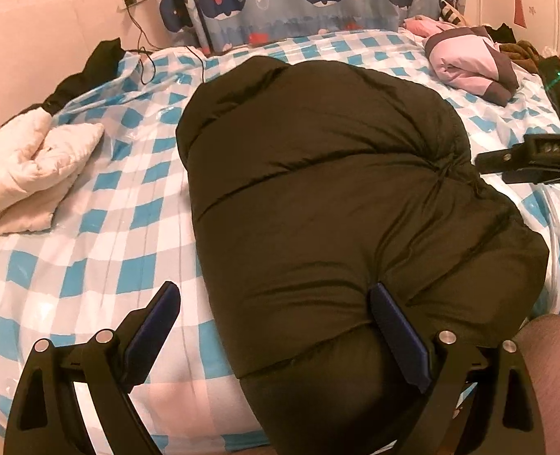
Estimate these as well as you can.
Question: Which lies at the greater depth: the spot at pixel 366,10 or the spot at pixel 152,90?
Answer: the spot at pixel 366,10

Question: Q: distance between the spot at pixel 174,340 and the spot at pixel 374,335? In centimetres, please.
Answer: 18.3 cm

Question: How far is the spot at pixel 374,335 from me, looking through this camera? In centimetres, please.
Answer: 10.8 cm

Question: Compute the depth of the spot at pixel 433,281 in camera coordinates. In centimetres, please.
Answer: 13.0 cm

